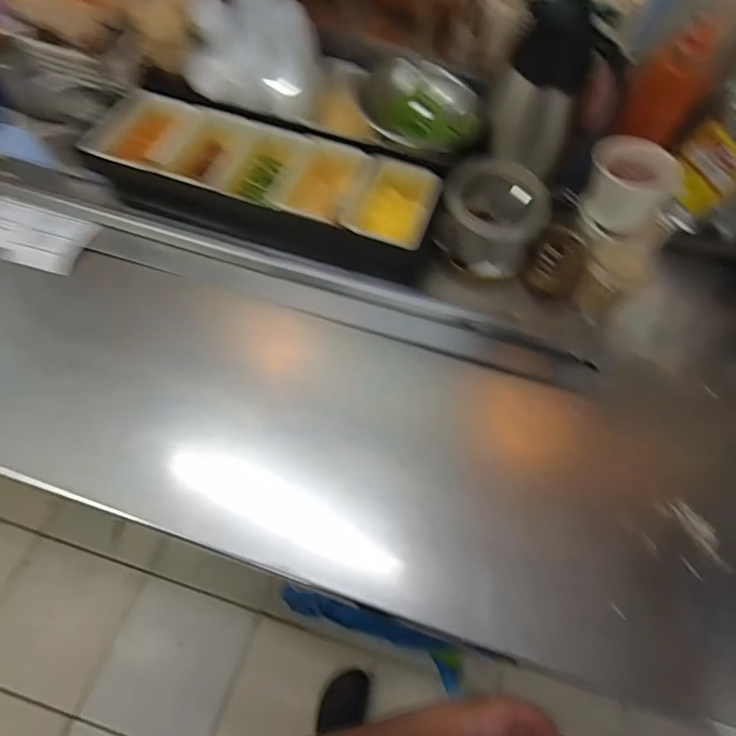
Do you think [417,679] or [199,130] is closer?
[199,130]

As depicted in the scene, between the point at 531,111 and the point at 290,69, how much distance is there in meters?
0.32

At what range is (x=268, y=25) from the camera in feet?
1.96

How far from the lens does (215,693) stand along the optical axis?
1.16 metres

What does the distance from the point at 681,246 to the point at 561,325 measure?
241mm

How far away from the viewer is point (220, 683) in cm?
116.4

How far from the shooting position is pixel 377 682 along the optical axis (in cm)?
113.4

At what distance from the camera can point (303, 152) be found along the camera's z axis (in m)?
0.66

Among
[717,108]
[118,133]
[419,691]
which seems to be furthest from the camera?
[419,691]

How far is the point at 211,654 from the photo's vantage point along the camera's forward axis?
1.18m

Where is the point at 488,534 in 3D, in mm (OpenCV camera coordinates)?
(293, 390, 1150)

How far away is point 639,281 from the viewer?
0.59 meters

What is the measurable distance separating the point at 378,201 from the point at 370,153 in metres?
0.07

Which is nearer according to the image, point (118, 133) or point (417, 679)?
point (118, 133)

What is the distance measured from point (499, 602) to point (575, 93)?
1.09 metres

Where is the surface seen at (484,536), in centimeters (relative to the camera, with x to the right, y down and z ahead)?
(28.4, 39.4, 115.2)

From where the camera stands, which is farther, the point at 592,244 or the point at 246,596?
the point at 246,596

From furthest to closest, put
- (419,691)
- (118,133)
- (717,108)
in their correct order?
(419,691)
(118,133)
(717,108)

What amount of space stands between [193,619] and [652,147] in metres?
1.32

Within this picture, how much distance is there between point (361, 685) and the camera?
112.3 cm

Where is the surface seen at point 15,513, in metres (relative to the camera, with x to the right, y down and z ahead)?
(-0.874, 0.356, 1.300)

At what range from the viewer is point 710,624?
22.59 inches

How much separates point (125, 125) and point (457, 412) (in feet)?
2.76
